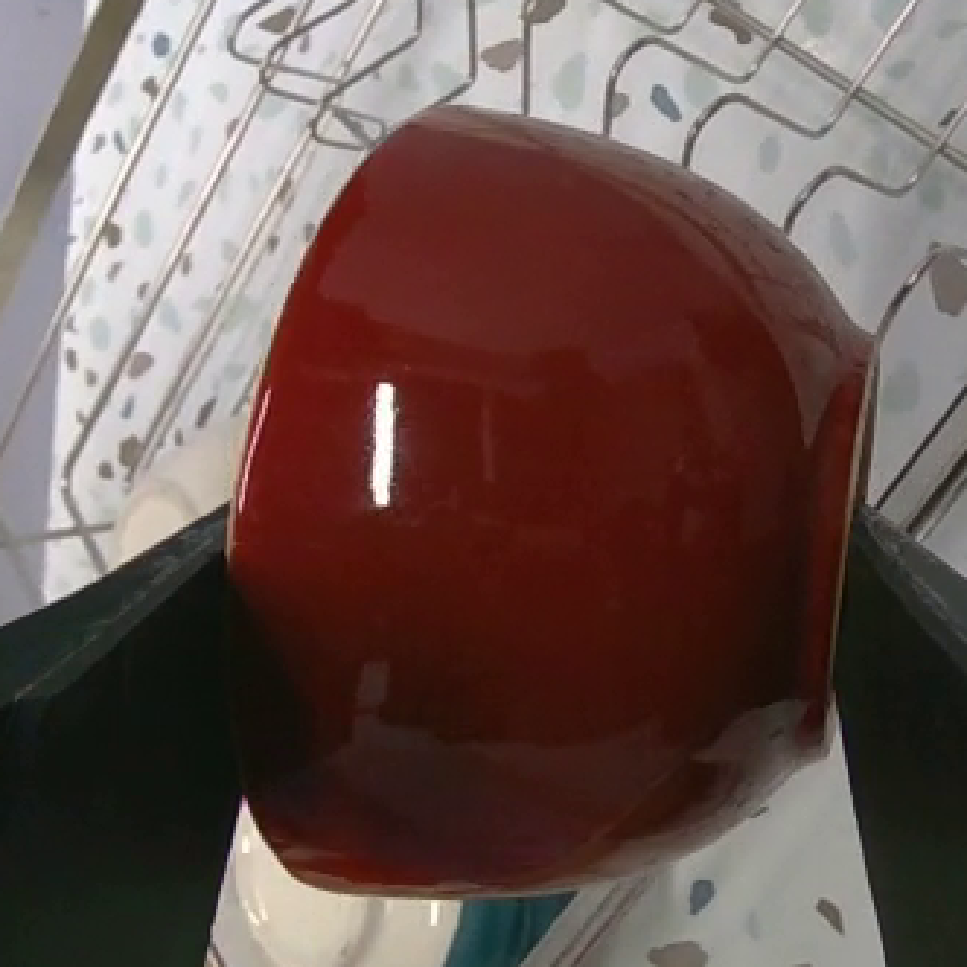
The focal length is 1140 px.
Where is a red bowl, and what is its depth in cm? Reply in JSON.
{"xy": [554, 473], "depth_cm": 11.8}
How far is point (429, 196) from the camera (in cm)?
13.0
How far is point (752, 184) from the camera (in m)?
0.349
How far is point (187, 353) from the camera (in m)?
0.503
